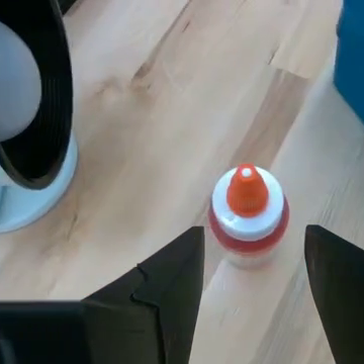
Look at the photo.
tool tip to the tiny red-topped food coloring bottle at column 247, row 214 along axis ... 1cm
